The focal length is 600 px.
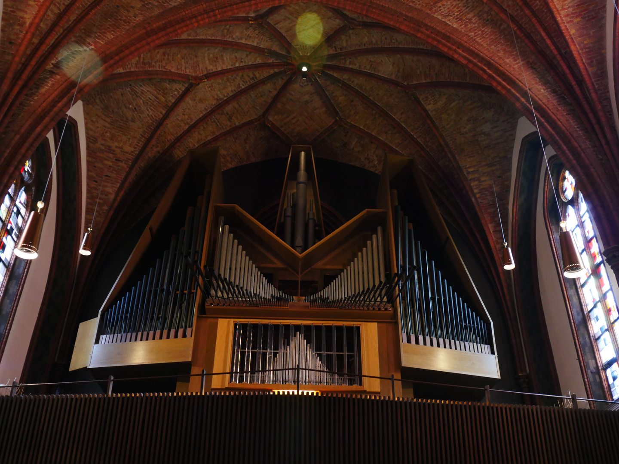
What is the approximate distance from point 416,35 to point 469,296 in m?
5.32

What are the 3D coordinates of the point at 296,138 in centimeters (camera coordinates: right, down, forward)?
(-36, -264, 1688)

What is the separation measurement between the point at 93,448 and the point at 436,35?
9.49 m

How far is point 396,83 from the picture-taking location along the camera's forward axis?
48.5 ft

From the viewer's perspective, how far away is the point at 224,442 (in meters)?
8.22

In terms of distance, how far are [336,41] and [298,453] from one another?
32.7 feet

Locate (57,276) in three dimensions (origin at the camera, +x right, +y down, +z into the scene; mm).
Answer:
(-5889, 1049, 14031)

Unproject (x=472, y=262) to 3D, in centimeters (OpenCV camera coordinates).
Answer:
(407, 76, 1503)

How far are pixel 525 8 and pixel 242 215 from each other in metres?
6.67

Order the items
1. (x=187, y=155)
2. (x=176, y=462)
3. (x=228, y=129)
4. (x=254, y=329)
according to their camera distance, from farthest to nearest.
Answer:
(x=228, y=129), (x=187, y=155), (x=254, y=329), (x=176, y=462)

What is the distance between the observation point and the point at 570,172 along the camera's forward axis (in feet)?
34.5

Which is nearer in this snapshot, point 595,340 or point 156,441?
point 156,441

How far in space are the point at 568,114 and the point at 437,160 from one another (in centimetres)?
492

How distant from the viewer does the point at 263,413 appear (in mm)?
8406

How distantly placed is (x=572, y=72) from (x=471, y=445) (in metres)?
6.64

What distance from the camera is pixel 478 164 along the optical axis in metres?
14.6

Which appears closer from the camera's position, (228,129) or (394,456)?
(394,456)

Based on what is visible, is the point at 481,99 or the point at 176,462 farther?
the point at 481,99

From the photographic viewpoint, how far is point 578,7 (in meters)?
10.3

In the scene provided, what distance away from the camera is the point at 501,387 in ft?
43.2

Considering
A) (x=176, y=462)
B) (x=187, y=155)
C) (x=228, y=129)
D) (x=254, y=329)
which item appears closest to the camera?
(x=176, y=462)

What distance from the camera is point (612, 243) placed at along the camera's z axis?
31.1 ft

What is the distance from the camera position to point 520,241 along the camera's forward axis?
46.5ft
